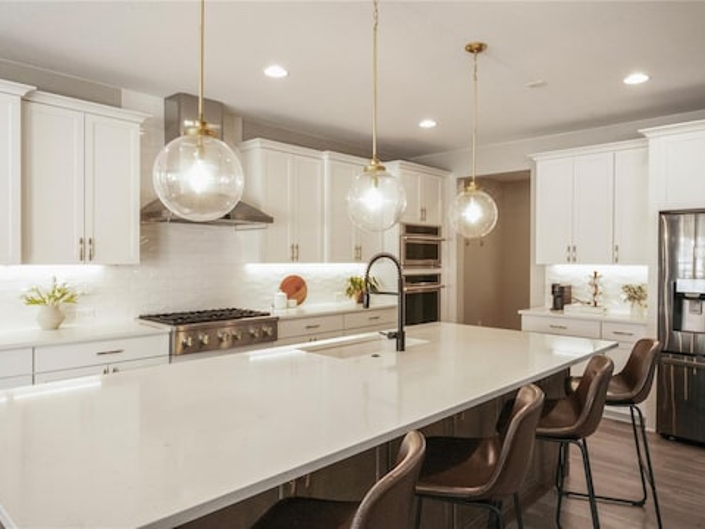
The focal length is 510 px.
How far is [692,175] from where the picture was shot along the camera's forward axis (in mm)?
3831

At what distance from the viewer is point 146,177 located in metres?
4.15

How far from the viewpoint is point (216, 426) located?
4.86 feet

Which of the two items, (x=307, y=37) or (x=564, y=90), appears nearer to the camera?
(x=307, y=37)

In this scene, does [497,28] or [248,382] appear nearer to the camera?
[248,382]

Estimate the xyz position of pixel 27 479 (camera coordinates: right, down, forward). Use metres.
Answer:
(-0.70, 0.46, 1.15)

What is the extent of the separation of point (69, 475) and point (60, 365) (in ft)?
7.62

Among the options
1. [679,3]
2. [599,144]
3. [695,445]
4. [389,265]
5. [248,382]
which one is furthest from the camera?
[389,265]

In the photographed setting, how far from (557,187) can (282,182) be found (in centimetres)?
262

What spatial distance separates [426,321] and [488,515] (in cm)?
341

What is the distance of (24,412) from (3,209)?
2.07 metres

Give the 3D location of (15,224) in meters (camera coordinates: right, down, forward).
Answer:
(-2.04, -0.24, 3.25)

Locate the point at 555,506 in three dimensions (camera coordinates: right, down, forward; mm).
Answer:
(1145, 1359, 2830)

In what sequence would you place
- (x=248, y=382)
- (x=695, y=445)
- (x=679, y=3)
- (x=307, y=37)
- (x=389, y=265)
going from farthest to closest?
1. (x=389, y=265)
2. (x=695, y=445)
3. (x=307, y=37)
4. (x=679, y=3)
5. (x=248, y=382)

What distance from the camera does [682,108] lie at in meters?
4.23

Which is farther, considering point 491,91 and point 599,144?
point 599,144

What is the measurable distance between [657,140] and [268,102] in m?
3.17

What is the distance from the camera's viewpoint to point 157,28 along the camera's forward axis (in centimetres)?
294

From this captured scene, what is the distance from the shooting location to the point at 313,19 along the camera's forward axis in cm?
280

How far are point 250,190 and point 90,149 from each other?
1.32m

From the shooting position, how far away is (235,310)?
4.44m

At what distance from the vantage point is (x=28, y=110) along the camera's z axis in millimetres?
3346

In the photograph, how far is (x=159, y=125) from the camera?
4.19 m
